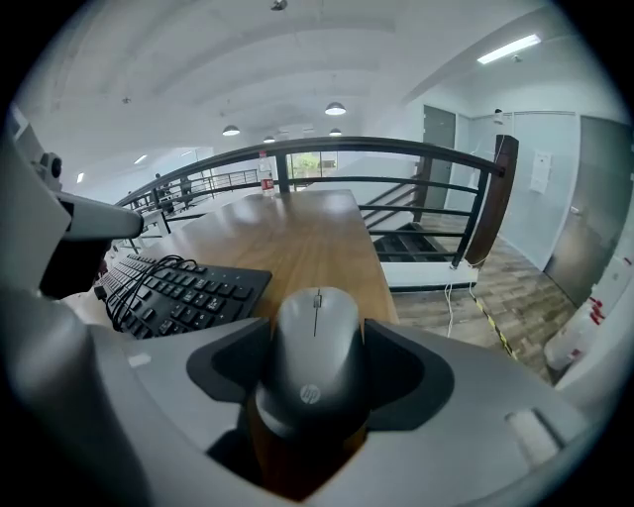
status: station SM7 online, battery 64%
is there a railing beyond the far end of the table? Yes, a dark railing runs past the far end of the table.
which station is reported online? Station SM7
So how far away from us is the point at (274, 291) in this picture? It's 17.3 cm away.
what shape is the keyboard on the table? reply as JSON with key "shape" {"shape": "rectangular"}
closer to camera: the point at (310, 240) or the point at (347, 128)? Pretty sure it's the point at (310, 240).
Tell me how far into the scene the point at (331, 379) sits, measured from the camera. I'd estimate 6.2 cm.
At what distance from the camera does the grey mouse at pixel (314, 372) appear? It's roughly 6.4 cm from the lens.
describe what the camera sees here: A gripper's jaws are around an HP computer mouse at a wooden table with a black keyboard on it, with a railing, stairs and doors in the background.
